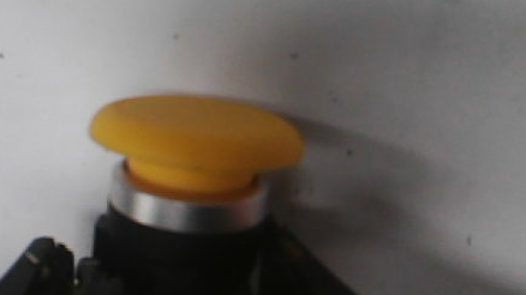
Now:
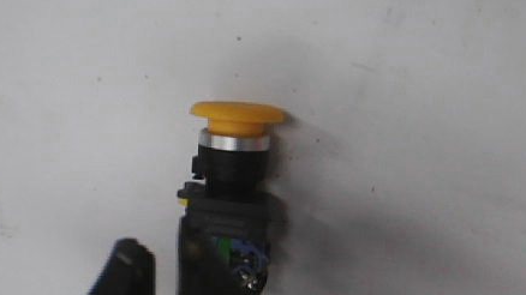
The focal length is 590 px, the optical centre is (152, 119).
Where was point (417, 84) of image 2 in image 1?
out of view
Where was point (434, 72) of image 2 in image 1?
out of view
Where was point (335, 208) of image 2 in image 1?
[394, 280]
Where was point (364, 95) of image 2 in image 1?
[441, 52]
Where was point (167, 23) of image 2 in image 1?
out of view
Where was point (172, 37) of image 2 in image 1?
out of view
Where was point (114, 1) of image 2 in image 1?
out of view
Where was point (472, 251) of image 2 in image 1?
out of view
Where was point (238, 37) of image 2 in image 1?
out of view
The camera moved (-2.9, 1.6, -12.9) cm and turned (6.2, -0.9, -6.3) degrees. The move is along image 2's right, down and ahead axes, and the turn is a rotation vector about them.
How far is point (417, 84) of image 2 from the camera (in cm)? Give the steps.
Match in image 1: out of view, so can't triangulate
Estimated depth ~ 24.3 cm
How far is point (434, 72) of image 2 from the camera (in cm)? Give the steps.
Match in image 1: out of view, so can't triangulate
Estimated depth ~ 24.2 cm
